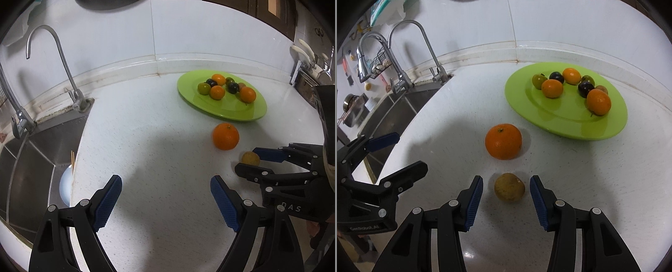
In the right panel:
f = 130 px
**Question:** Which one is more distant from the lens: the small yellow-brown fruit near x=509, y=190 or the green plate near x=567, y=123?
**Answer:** The green plate.

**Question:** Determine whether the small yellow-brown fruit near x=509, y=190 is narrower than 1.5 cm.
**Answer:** No.

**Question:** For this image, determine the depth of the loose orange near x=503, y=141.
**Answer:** 12.8 cm.

